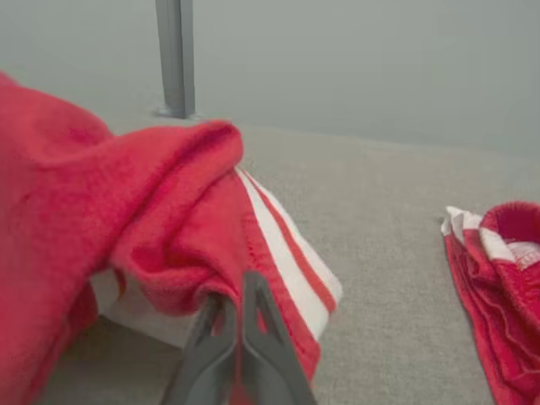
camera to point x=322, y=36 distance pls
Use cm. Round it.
I'd say 61 cm.
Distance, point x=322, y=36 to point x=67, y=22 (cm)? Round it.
Best guess: 41 cm.
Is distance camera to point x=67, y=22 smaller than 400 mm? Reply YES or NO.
NO
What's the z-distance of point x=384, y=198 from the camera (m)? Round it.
Depth: 0.29 m.
